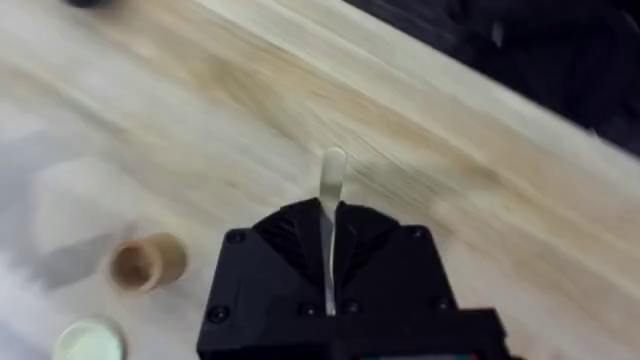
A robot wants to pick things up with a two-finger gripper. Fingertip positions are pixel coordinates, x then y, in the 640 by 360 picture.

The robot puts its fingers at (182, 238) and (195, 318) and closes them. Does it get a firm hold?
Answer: No

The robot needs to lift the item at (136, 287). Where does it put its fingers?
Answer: [[139, 228], [158, 296]]

